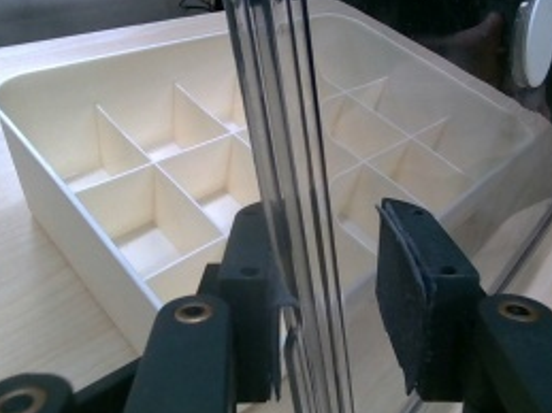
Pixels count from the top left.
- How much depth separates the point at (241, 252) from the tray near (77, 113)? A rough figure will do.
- Around 19 cm.
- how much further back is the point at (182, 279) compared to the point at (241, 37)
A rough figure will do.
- Around 15 cm.
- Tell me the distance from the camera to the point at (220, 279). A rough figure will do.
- Around 8 cm.
